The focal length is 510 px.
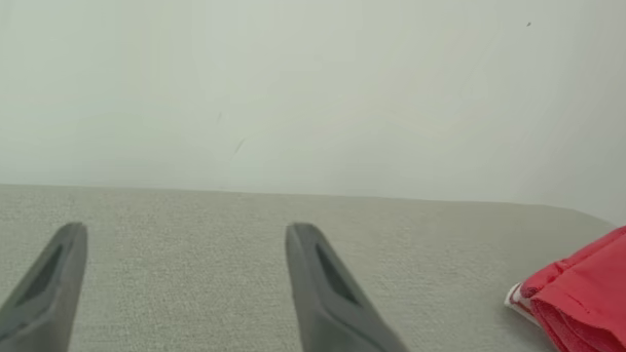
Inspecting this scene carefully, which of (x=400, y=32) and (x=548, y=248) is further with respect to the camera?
(x=400, y=32)

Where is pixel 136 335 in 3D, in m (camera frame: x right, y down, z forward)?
(-0.088, 0.082, 0.242)

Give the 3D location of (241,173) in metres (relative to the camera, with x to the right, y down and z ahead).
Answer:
(-0.087, -0.003, 0.615)

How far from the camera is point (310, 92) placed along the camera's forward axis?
2.018 feet

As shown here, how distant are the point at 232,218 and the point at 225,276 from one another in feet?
0.310

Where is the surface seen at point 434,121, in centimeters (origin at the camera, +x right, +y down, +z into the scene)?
(15.4, -7.2, 72.8)

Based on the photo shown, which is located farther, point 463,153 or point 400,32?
point 463,153

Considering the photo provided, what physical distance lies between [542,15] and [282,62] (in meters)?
0.368

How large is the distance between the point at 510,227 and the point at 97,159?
430mm

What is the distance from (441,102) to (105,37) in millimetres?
444

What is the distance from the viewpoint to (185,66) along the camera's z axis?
0.521 m

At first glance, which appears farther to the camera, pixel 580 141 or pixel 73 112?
pixel 580 141

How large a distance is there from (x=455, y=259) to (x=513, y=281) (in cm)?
4.2

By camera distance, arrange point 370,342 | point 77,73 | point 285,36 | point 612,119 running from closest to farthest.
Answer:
point 370,342 → point 77,73 → point 285,36 → point 612,119

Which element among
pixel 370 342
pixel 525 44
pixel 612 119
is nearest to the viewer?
pixel 370 342

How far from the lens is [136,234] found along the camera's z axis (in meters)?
0.332

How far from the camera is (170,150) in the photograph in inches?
21.78

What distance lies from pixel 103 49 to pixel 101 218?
20.9cm

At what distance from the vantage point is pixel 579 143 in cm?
88.7

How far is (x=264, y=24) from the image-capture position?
21.55 inches

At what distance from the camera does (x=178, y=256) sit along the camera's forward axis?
12.60 inches

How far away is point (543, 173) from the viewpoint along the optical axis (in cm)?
88.0

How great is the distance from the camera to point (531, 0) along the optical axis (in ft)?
2.358
